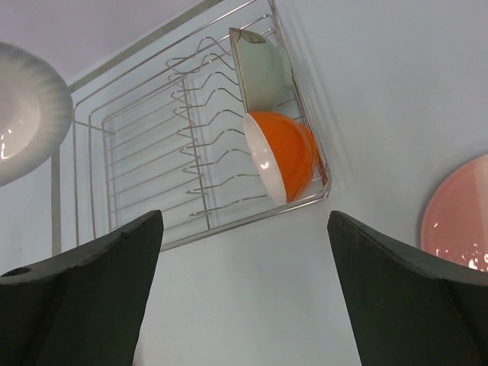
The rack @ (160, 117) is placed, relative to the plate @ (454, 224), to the left in this shot.
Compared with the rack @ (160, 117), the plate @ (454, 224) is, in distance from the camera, closer.
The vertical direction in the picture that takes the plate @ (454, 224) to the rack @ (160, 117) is up.
